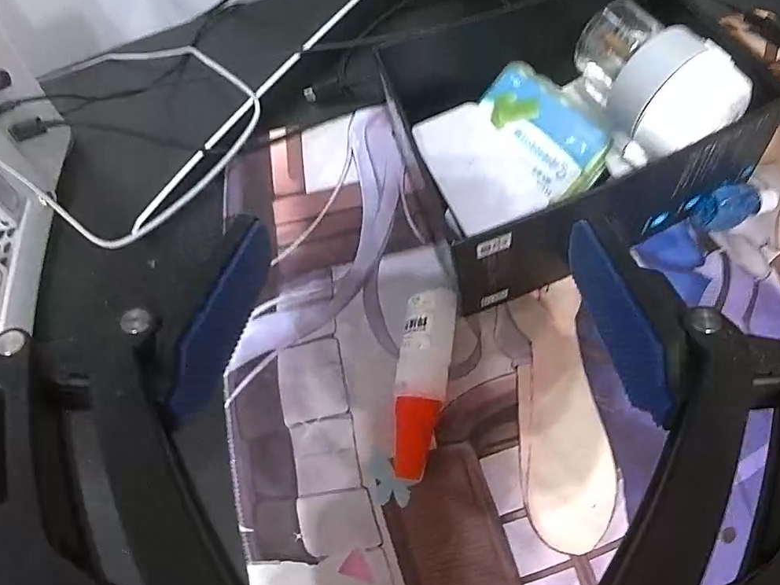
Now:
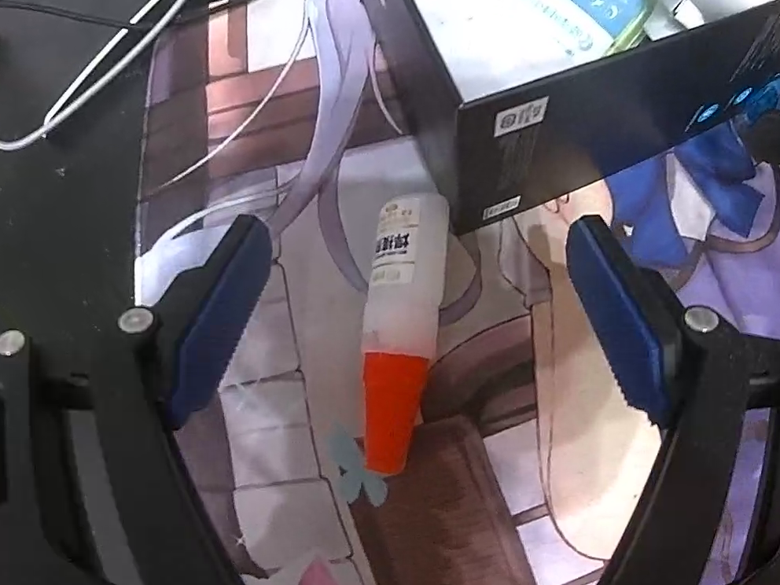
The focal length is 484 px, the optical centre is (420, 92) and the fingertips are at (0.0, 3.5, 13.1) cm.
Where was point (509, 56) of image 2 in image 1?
[496, 192]
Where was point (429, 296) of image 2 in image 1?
[442, 359]
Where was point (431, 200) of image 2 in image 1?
[444, 292]
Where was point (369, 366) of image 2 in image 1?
[399, 406]
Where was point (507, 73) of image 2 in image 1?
[494, 206]
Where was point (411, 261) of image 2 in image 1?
[428, 335]
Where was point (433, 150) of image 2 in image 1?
[447, 256]
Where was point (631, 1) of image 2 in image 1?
[596, 139]
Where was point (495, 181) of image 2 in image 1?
[485, 283]
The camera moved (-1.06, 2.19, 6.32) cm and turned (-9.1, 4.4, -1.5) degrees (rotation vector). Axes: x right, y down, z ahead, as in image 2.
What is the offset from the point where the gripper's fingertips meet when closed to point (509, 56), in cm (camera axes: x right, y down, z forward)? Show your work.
Same point in image 1: (496, 192)
Lens distortion: small
Corrected for the turn = (496, 192) rotated by (9.1, -4.4, 1.5) degrees = (456, 115)
Parallax in y = 115 - 56 = 59 px
Pixels from centre = 115 - 92 = 23 px
Depth = (focal length · move down - pixels from centre · move ahead) / parallax = (484 · 2.19 - 23 · 6.32) / 59 = (1059.96 - 145.36) / 59 = 914.6 / 59 = 15.5 cm
Right of the camera = (x - centre x) · depth / focal length = (509 - 420) · 15.5 / 484 = 2.9 cm
Down from the camera = (y - centre y) · depth / focal length = (56 - 92) · 15.5 / 484 = -1.2 cm
Offset = (right, down, depth) - fingertips = (2.9, -1.2, 15.5) - (0.0, 3.5, 13.1) = (2.9, -4.7, 2.4) cm
Is that point where the fingertips would close? no
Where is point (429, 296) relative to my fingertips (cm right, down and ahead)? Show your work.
Same point in image 1: (442, 359)
Lens distortion: significant, but it mostly cancels in the depth
Corrected for the turn = (442, 359) rotated by (9.1, -4.4, 1.5) degrees = (399, 266)
Parallax in x = 399 - 429 = -30 px
Pixels from centre = 399 - 420 = -21 px
Depth = (focal length · move right - pixels from centre · move ahead) / parallax = (484 · (-1.06) - (-21) · 6.32) / (-30) = (-513.04 - (-132.72)) / (-30) = -380.32 / (-30) = 12.7 cm
Right of the camera ≈ 0.3 cm
Down from the camera ≈ 5.7 cm
Offset = (right, down, depth) - fingertips = (0.3, 5.7, 12.7) - (0.0, 3.5, 13.1) = (0.3, 2.2, -0.4) cm
Is that point where the fingertips would close? no
